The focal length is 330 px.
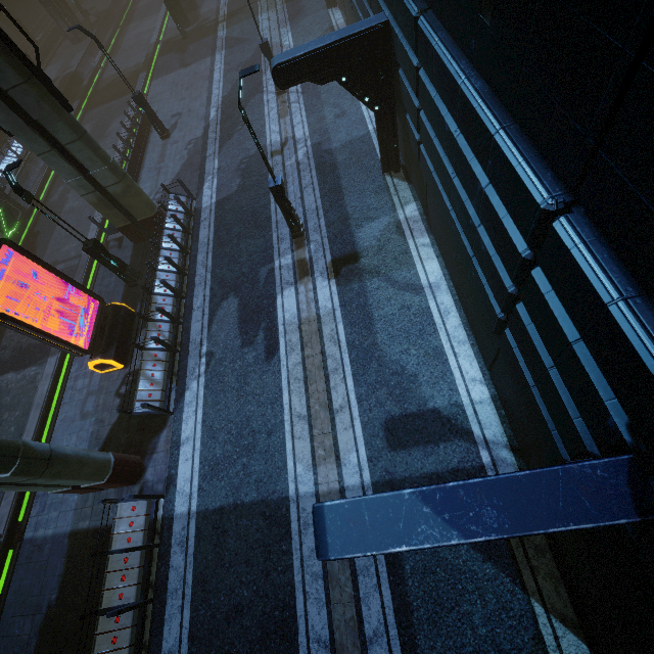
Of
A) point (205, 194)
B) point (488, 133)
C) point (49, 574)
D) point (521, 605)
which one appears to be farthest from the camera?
point (205, 194)

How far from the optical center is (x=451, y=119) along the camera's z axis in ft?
21.3

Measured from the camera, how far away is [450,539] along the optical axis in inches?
137

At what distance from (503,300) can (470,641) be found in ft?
22.5

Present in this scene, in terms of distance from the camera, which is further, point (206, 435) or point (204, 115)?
point (204, 115)

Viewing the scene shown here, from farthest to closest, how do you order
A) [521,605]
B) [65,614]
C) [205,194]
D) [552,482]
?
[205,194] → [65,614] → [521,605] → [552,482]

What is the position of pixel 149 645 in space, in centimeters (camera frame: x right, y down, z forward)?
(-436, 783, 805)

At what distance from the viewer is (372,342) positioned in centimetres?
1018

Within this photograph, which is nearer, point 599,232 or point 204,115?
point 599,232

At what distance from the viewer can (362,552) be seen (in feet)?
11.9

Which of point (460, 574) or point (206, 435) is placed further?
point (206, 435)

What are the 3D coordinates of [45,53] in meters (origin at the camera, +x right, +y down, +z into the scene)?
(-31.88, -30.96, 37.03)

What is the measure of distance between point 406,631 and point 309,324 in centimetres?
807

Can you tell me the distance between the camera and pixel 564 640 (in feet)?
20.6

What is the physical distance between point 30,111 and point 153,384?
9608 millimetres

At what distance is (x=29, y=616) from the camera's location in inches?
359

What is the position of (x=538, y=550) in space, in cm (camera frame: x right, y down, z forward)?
(450, 476, 698)

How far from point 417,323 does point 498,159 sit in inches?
228

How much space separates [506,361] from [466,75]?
5.17 metres

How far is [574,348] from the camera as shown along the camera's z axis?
13.3 feet

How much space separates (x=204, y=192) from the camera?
16.3 m

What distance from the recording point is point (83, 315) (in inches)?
623

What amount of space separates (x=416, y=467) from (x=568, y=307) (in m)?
5.81
